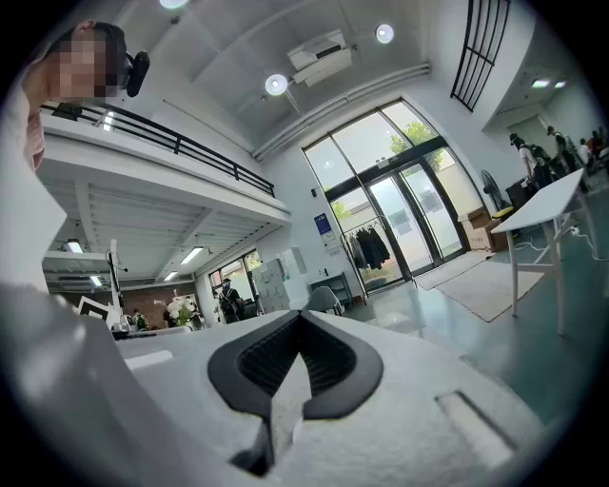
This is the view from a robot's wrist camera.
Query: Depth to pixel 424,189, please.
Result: around 2.56 m
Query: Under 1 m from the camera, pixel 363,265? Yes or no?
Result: no
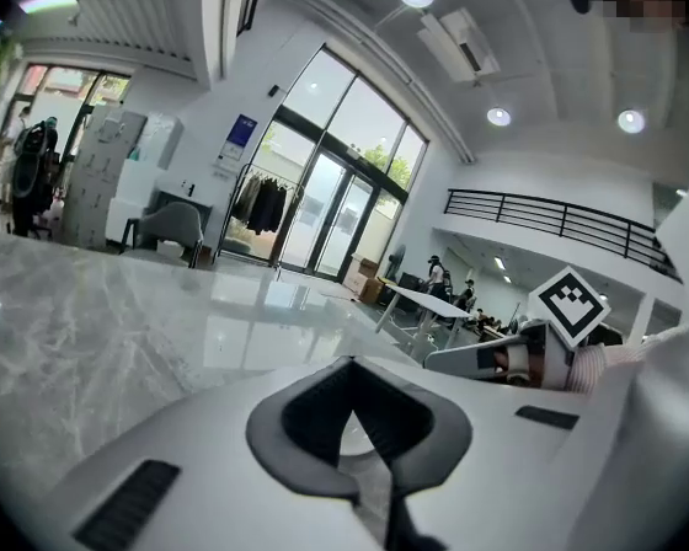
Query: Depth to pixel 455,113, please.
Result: around 3.50 m
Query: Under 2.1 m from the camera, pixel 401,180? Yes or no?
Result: no
